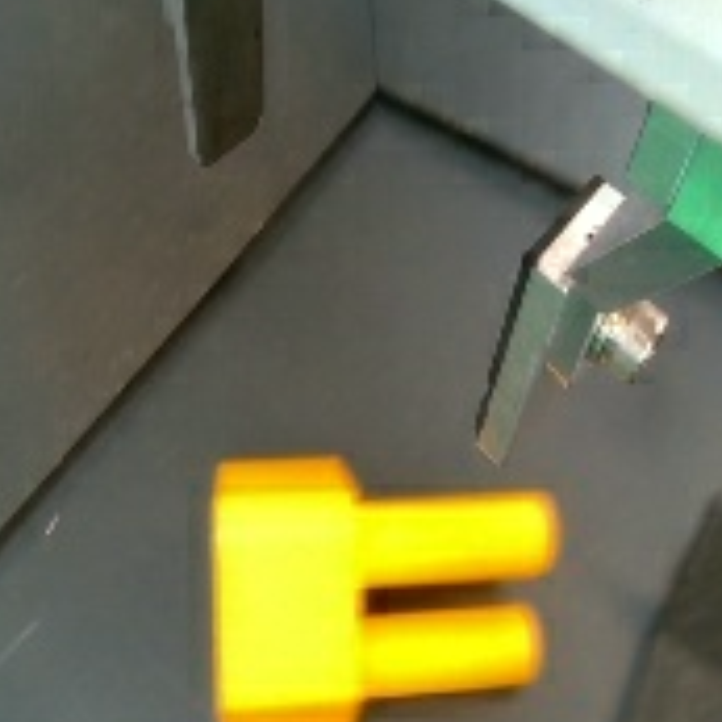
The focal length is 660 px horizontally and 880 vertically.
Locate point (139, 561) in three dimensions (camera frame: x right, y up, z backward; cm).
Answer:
(-8.3, -5.6, -23.7)

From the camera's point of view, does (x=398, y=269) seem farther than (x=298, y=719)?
Yes

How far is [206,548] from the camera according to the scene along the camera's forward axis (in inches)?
9.47

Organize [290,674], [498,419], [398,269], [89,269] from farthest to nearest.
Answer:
[398,269], [89,269], [290,674], [498,419]

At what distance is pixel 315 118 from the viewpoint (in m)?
0.341

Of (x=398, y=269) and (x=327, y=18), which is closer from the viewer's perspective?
(x=398, y=269)

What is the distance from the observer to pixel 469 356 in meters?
0.289

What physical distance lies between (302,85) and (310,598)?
0.723 feet

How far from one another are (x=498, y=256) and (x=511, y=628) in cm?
15.2

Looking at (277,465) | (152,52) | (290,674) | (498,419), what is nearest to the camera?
(498,419)

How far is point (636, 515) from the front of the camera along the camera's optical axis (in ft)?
0.832

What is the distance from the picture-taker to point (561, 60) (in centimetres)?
33.5

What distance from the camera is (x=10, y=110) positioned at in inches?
9.57

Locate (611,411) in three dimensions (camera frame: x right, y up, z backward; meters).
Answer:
(0.103, -0.016, -0.277)

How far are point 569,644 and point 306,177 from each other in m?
0.212

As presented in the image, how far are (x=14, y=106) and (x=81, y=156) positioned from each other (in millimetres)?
28

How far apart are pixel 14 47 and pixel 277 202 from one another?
0.125 m

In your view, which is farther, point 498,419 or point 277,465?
point 277,465

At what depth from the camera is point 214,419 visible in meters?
0.270

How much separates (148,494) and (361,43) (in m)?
0.221

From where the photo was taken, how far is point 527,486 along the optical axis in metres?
0.258

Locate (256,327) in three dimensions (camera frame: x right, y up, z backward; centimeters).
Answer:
(-4.8, 1.1, -29.5)

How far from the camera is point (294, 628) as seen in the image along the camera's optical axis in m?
0.180
